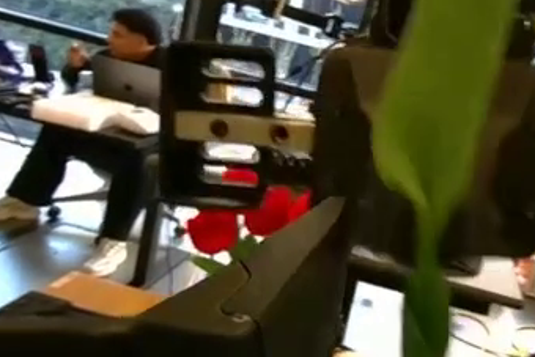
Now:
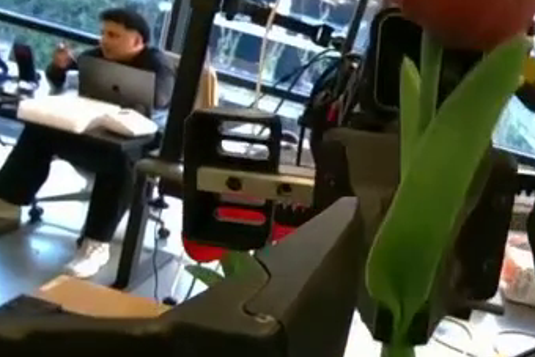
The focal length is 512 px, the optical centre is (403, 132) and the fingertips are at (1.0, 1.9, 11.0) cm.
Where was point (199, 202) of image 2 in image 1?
[180, 156]
